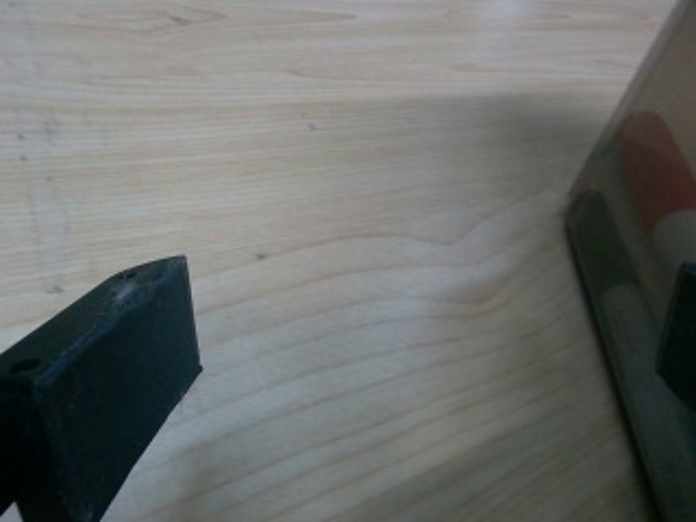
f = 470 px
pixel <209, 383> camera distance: 12cm
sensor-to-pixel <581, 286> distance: 17cm
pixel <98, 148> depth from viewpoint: 17cm
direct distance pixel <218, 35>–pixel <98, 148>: 9cm
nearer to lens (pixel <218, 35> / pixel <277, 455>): pixel <277, 455>
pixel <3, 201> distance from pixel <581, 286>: 19cm
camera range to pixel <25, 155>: 16cm
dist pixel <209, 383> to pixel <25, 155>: 10cm
